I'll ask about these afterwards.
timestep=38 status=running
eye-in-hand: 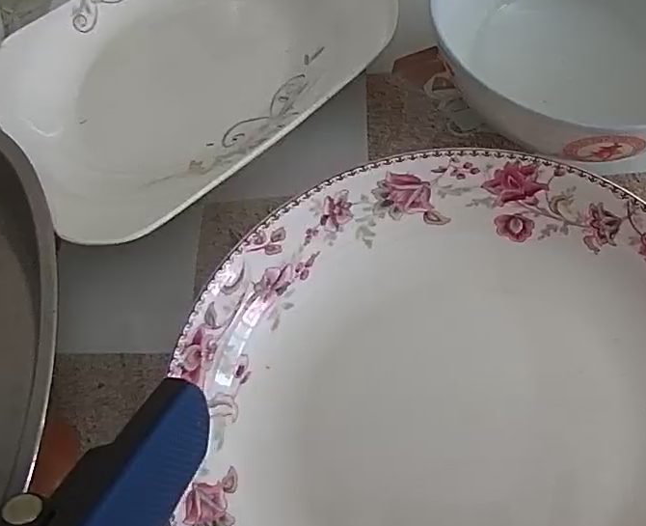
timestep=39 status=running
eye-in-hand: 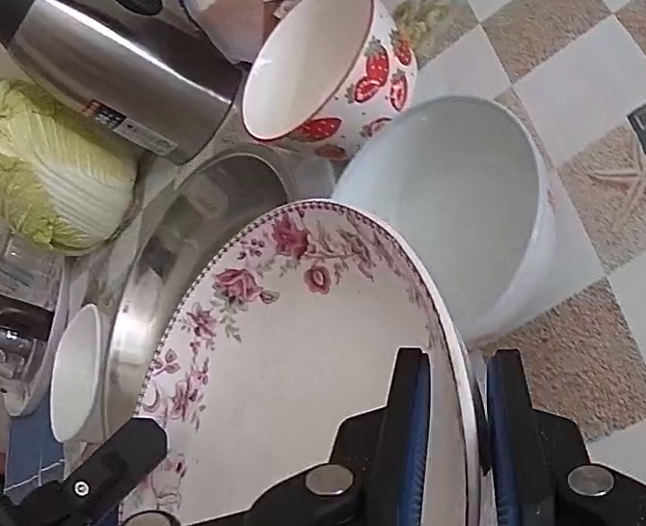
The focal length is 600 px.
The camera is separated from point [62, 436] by four hundred forty-nine millimetres.
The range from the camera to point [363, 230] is one hundred sixty-five millimetres.
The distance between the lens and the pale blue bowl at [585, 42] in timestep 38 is two hundred nineteen millimetres.
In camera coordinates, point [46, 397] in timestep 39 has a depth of six hundred eighty-two millimetres.
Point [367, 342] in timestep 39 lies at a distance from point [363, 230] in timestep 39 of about thirty-three millimetres.
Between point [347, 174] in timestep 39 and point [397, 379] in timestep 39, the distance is one hundred seventy-nine millimetres.
